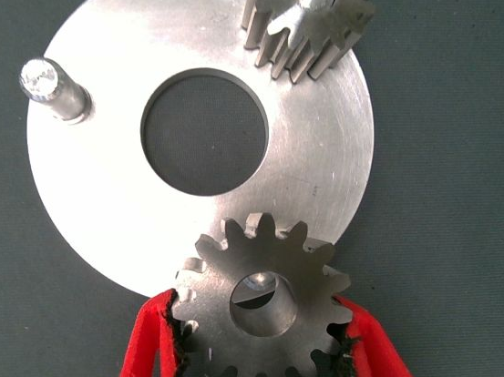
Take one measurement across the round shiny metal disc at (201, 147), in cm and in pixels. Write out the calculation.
True size ≈ 13.0 cm
Edges: (29, 147), (372, 147)
Size in the image = 372 - 29 = 343 px
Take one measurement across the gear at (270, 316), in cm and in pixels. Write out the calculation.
True size ≈ 3.7 cm
Edges: (223, 222), (297, 370)
Size in the image = sqrt((297 - 223)^2 + (370 - 222)^2) = 165 px
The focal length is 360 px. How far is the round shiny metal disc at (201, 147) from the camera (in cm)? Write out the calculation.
Depth = focal length * true size / size in the image = 360 * 13.0 / 343 = 13.6 cm
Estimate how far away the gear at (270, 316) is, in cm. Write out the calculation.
Depth = focal length * true size / size in the image = 360 * 3.7 / 165 = 8.1 cm
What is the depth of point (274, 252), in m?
0.080
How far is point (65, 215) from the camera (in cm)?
13.2
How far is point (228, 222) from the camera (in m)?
0.080
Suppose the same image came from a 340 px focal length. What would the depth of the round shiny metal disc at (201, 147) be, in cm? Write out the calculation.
Depth = focal length * true size / size in the image = 340 * 13.0 / 343 = 12.9 cm
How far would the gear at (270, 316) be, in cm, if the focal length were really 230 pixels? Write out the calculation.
Depth = focal length * true size / size in the image = 230 * 3.7 / 165 = 5.2 cm
